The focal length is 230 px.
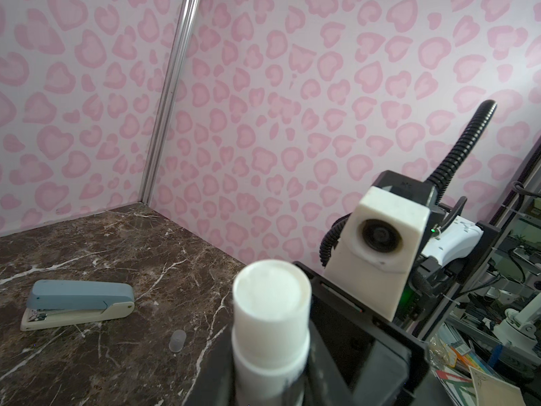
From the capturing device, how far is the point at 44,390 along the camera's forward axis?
0.991 ft

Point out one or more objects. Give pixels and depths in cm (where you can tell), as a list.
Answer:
- small clear cap [178, 340]
- grey-blue stapler [75, 303]: 37.3 cm

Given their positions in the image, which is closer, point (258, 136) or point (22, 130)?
point (22, 130)

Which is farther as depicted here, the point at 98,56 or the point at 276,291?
the point at 98,56

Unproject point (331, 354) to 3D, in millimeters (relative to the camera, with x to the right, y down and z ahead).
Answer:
(36, 83, 133)

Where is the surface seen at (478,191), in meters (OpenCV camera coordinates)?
(0.549, -0.029, 0.603)

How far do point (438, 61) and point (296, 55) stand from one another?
36.9 centimetres

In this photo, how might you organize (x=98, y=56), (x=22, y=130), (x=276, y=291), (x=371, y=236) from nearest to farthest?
(x=276, y=291) → (x=371, y=236) → (x=22, y=130) → (x=98, y=56)

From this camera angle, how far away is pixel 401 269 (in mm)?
119

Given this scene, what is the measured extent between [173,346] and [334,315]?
15.69 inches

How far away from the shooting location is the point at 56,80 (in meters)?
0.48

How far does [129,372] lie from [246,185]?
532 mm

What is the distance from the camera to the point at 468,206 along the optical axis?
0.61 m

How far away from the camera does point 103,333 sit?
393mm

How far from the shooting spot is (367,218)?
0.12 meters

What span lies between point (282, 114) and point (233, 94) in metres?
0.17

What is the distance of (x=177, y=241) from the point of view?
0.70 meters

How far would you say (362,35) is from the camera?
615 millimetres
